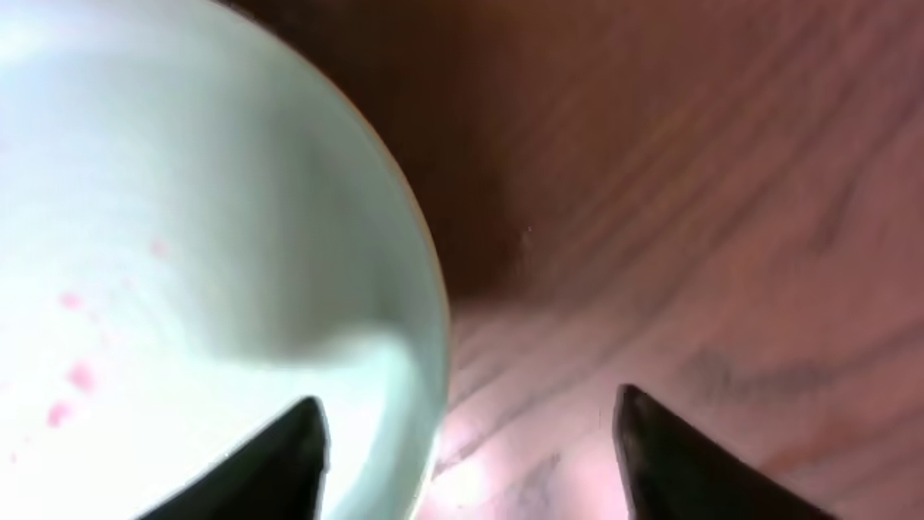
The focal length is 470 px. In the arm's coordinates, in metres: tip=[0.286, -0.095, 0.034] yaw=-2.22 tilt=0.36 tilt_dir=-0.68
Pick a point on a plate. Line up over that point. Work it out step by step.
Plate: pixel (189, 217)
Where the gripper would land: (456, 374)
Offset right in the picture ≈ -0.075 m
Offset up in the picture ≈ 0.043 m
Picture right, in the arm's axes = (cos(yaw), sin(yaw)) = (cos(-2.22), sin(-2.22)) = (-0.605, -0.797)
Picture up, in the arm's axes = (-sin(yaw), cos(yaw)) = (0.797, -0.605)
Move = offset right × picture right + offset up × picture up = -0.075 × (-0.605, -0.797) + 0.043 × (0.797, -0.605) = (0.080, 0.034) m
Target = tip + move = (0.286, -0.095) + (0.080, 0.034) = (0.366, -0.061) m
Distance to move = √(0.080² + 0.034²) = 0.087 m
Lined up before moving (within 0.02 m)? 0.087 ≥ 0.02, so no
